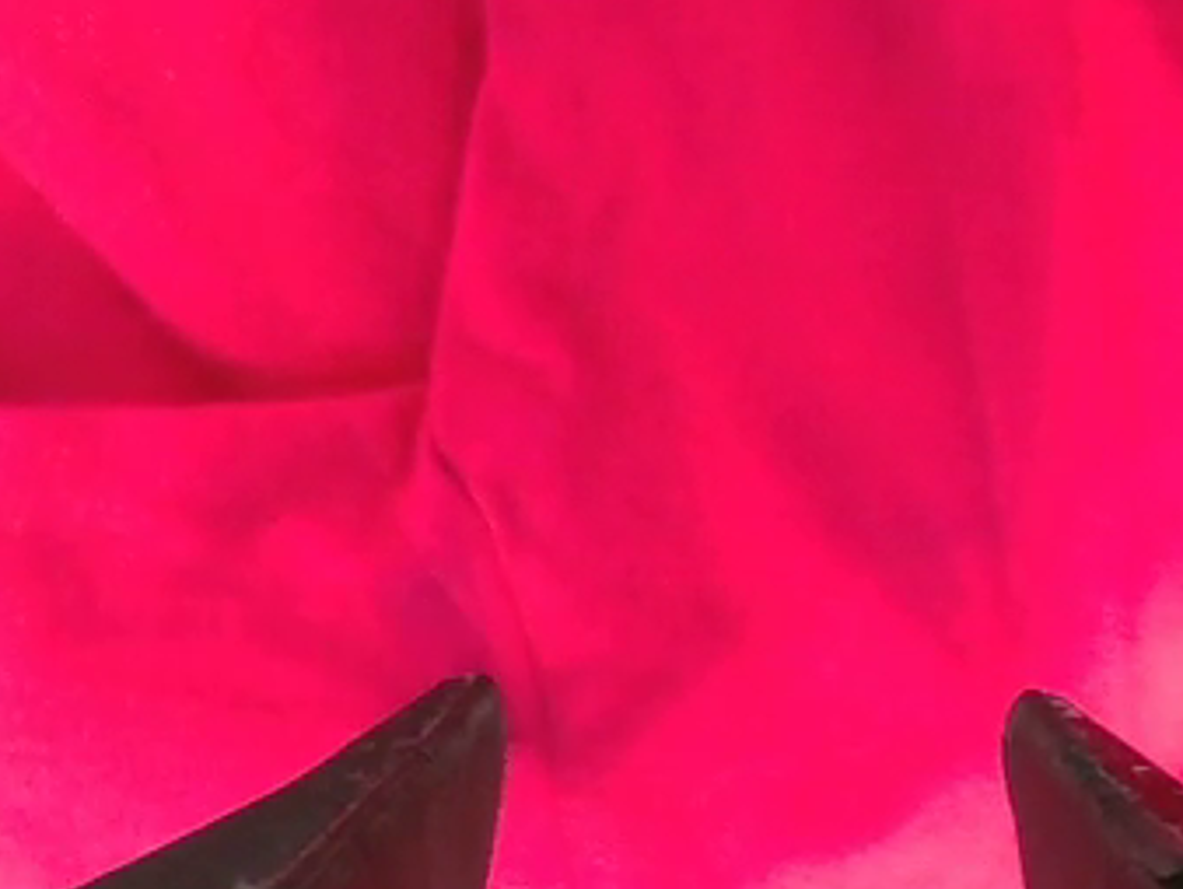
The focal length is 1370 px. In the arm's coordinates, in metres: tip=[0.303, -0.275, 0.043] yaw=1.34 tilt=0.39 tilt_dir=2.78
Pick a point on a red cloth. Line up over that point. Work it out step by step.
Red cloth: at (785, 229)
Spot straight below the gripper: (752, 693)
Offset right in the image ≈ 0.003 m
Offset up in the image ≈ 0.051 m
Image right, in the arm's axes = (cos(yaw), sin(yaw)) = (cos(1.34), sin(1.34)) = (0.229, 0.973)
Image up, in the arm's axes = (-sin(yaw), cos(yaw)) = (-0.973, 0.229)
Move = offset right × image right + offset up × image up = 0.003 × (0.229, 0.973) + 0.051 × (-0.973, 0.229) = (-0.049, 0.015) m
New position = tip + move = (0.303, -0.275) + (-0.049, 0.015) = (0.254, -0.260) m
Distance to move = √((-0.049)² + 0.015²) = 0.051 m
Lined up before the move (within 0.02 m)? 0.051 ≥ 0.02, so no
